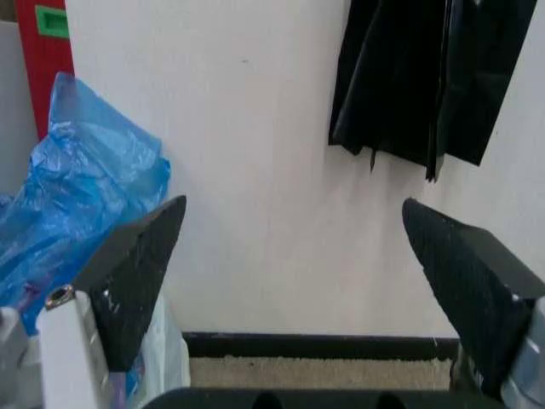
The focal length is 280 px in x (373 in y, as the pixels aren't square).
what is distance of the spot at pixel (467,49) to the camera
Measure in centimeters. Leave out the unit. 43.6
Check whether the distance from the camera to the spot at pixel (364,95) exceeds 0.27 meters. yep
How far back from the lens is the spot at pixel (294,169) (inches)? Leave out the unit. 20.6
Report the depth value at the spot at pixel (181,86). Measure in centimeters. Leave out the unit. 45.9
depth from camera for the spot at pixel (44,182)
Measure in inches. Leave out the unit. 14.2
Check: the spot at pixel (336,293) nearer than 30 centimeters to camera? nope
